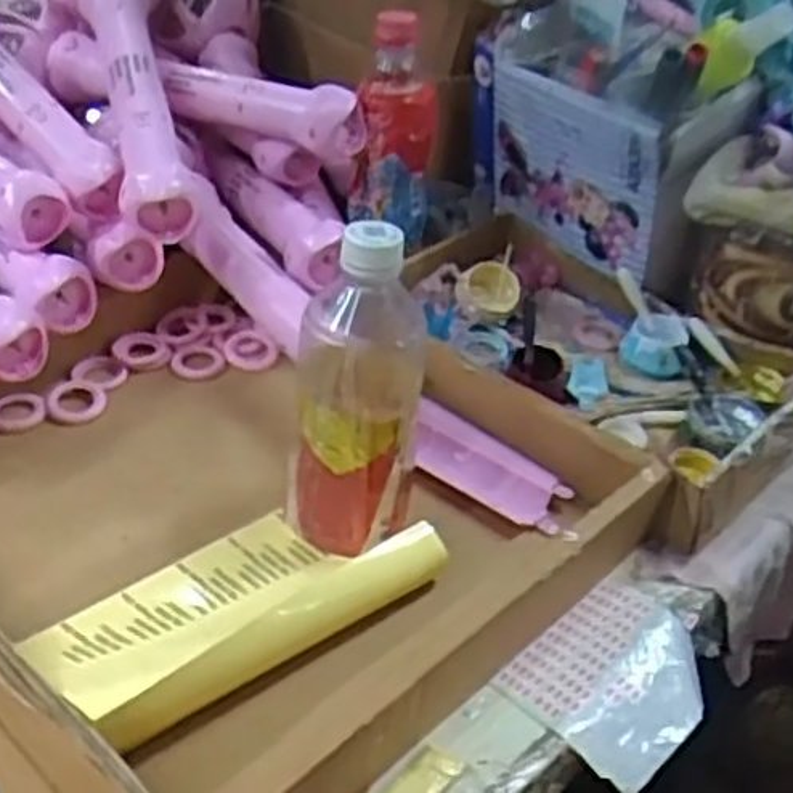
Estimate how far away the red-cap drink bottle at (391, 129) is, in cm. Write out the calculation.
Endpoints: (408, 10), (387, 220)
Real size ≈ 15.3 cm
Size in pixels = √((408 − 387)² + (220 − 10)²) = 211 px
Focal length ≈ 1040 px
Depth = focal length × real size ÷ size in pixels = 1040 × 15.3 ÷ 211 = 75.4 cm
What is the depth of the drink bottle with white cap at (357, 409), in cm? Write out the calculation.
Endpoints: (372, 220), (345, 557)
Real size ≈ 18.1 cm
Size in pixels = √((372 − 345)² + (557 − 220)²) = 338 px
Depth = focal length × real size ÷ size in pixels = 1040 × 18.1 ÷ 338 = 55.7 cm
